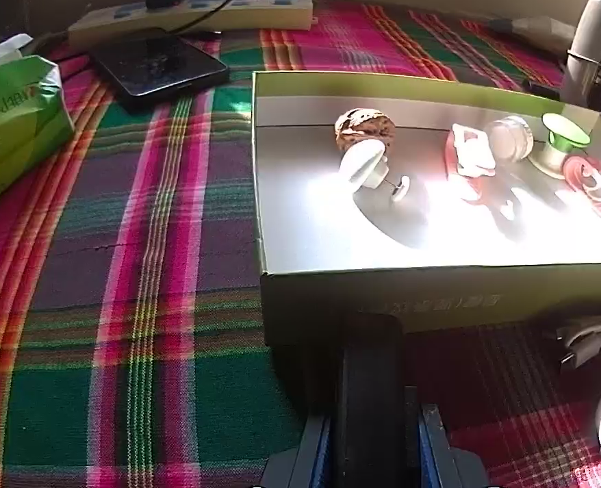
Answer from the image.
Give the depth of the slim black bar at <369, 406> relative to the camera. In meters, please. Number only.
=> 0.102
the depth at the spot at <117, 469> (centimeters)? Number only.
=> 10.9
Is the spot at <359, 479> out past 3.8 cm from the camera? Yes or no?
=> yes
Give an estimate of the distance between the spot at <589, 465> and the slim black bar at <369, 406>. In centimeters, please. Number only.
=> 9.0
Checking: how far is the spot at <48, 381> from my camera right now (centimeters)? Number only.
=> 12.8
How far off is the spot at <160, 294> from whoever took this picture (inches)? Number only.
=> 6.1
